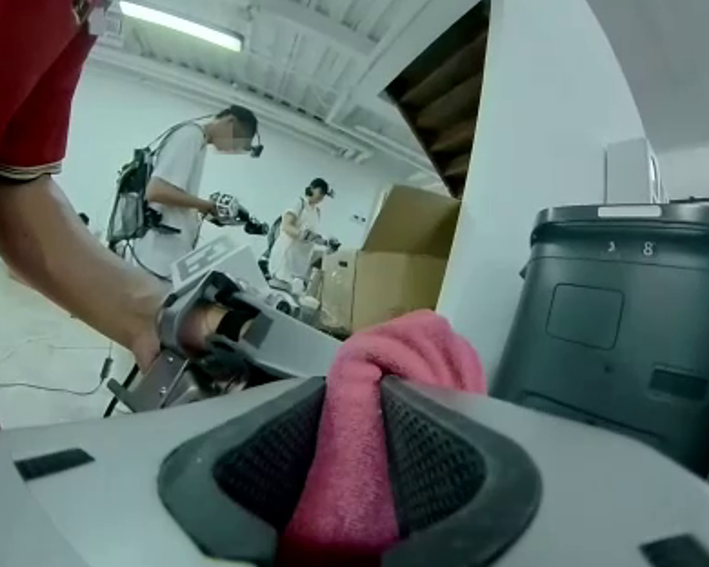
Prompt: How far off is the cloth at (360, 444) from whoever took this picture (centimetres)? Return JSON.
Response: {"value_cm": 10.7}

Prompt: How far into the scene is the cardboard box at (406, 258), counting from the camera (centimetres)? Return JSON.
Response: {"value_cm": 100.1}

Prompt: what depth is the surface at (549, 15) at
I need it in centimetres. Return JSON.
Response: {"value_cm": 92.6}

